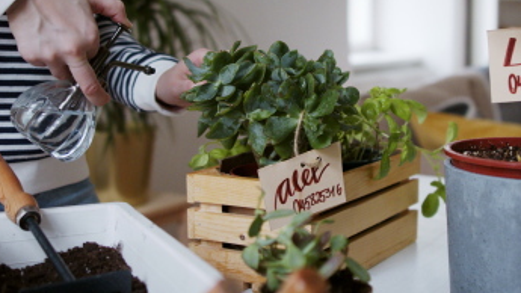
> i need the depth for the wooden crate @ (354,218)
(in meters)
approximately 1.338 meters
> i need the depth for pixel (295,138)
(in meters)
approximately 1.239 meters
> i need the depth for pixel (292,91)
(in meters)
approximately 1.229 meters
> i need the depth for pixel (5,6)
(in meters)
approximately 1.193 meters
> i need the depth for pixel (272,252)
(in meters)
approximately 0.989 meters
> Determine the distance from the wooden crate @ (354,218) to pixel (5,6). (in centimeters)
approximately 50.9 centimeters
